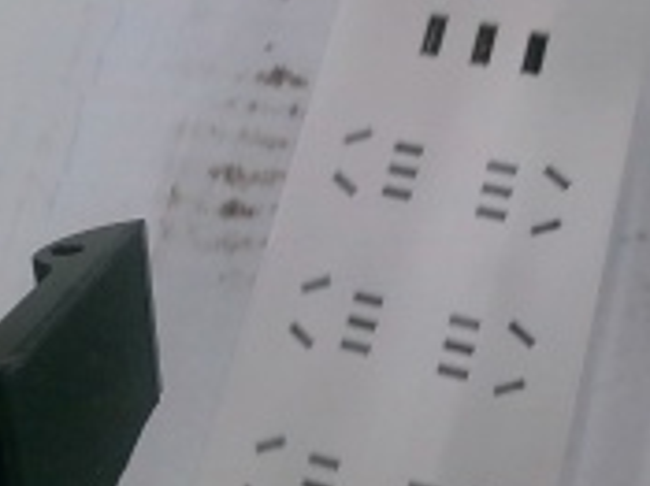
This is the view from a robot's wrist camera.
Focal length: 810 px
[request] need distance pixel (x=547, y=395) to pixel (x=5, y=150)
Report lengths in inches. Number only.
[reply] 7.4
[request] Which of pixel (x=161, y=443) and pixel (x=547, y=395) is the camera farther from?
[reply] pixel (x=161, y=443)
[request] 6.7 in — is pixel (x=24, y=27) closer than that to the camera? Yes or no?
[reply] No
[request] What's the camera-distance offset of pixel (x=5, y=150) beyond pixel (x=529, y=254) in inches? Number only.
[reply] 2.7
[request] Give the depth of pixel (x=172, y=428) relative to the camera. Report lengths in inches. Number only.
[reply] 9.2
